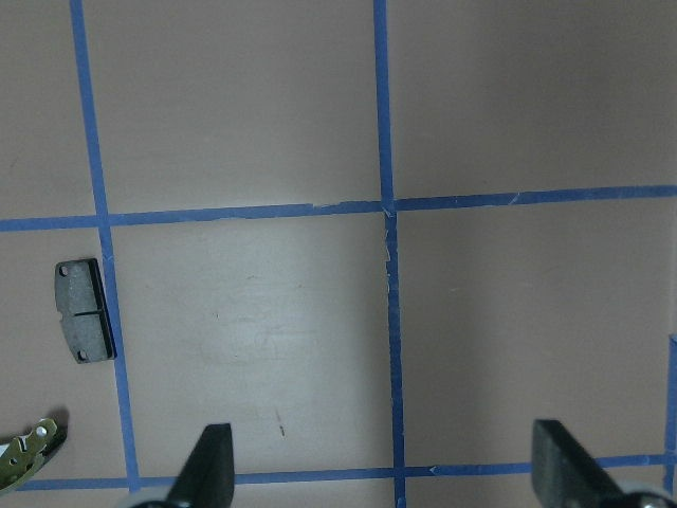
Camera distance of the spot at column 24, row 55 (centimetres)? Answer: about 39.5 centimetres
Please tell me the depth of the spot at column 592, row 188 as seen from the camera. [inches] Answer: about 15.9 inches
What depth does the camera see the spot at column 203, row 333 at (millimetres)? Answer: about 426 millimetres
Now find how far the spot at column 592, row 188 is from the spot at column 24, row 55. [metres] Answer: about 0.475 metres
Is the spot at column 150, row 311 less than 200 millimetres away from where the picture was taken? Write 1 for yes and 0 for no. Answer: 0
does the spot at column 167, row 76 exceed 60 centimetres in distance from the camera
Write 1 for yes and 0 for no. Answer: 0
